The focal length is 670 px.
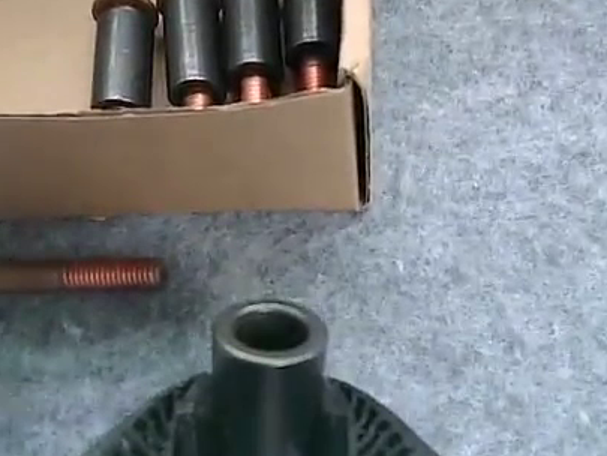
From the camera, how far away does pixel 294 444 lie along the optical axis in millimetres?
112

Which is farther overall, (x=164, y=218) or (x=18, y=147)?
(x=164, y=218)

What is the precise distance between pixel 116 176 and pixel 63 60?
68mm

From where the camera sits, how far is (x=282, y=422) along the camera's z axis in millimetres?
109

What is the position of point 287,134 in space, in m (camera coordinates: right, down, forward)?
(-0.004, -0.022, 0.162)

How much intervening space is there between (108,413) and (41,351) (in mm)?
30

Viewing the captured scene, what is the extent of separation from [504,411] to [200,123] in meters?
0.111

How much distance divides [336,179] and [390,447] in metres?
0.097

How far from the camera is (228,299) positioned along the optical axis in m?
0.207

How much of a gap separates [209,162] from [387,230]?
0.211 feet

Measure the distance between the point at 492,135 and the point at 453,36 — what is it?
0.140 feet

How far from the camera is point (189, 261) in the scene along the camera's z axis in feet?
0.704

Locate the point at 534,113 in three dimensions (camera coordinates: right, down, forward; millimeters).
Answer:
(76, -38, 222)

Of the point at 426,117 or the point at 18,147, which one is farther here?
the point at 426,117

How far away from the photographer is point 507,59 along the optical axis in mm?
233

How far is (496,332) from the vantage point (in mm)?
192

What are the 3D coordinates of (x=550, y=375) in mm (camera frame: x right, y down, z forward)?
(70, 41, 185)

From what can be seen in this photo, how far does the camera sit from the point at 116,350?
20.6cm

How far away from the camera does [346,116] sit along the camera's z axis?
15.8 centimetres

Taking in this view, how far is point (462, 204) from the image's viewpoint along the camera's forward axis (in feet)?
0.693
